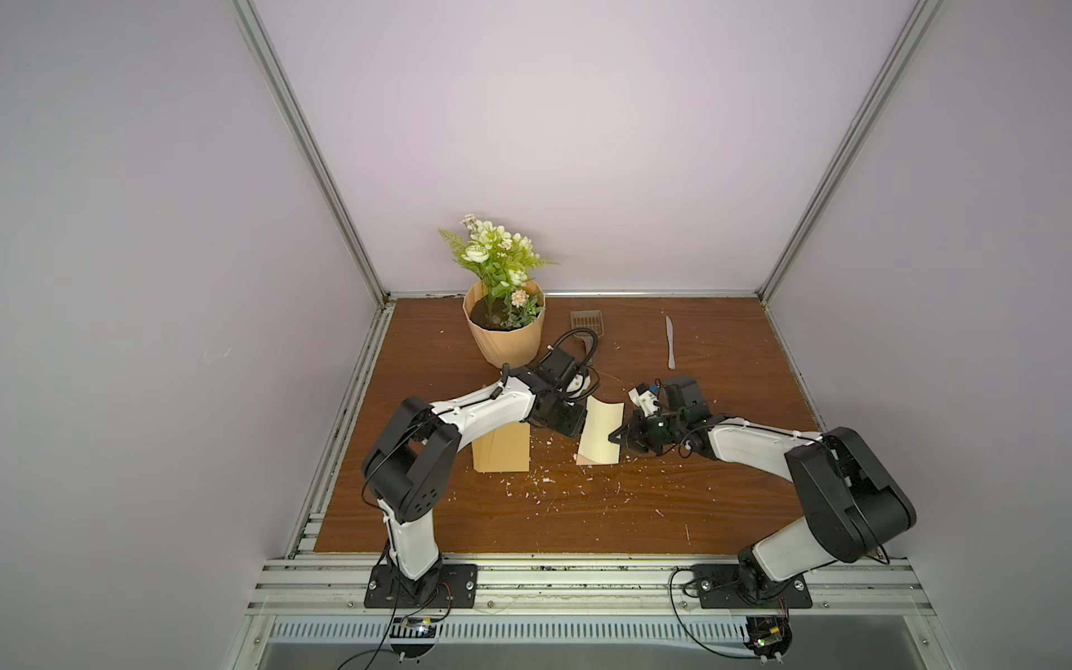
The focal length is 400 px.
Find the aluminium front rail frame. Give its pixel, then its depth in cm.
(509, 586), 76.6 cm
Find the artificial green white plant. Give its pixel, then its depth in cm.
(504, 267), 87.8 cm
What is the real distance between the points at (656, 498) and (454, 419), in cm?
54.3
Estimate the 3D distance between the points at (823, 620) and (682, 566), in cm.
25.0
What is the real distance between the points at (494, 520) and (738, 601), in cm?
47.6
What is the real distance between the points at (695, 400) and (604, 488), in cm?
28.8
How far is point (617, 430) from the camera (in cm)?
88.2
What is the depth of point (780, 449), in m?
0.53
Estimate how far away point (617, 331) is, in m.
1.13
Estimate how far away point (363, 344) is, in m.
1.20
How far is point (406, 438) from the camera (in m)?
0.54
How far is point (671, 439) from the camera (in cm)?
77.7
